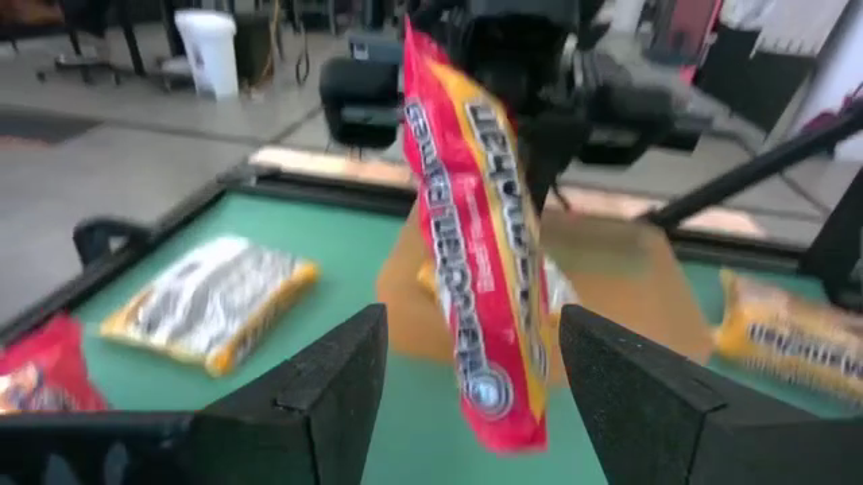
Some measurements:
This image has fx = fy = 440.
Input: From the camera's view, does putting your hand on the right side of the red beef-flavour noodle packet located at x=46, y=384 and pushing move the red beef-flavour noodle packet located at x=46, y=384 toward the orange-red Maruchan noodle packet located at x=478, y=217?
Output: no
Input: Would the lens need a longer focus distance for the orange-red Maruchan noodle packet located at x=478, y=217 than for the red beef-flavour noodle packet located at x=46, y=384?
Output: no
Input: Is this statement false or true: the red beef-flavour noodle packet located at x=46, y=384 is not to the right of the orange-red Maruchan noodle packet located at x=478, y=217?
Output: true
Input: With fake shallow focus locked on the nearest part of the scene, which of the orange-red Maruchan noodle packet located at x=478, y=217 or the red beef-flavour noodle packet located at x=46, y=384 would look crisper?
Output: the orange-red Maruchan noodle packet
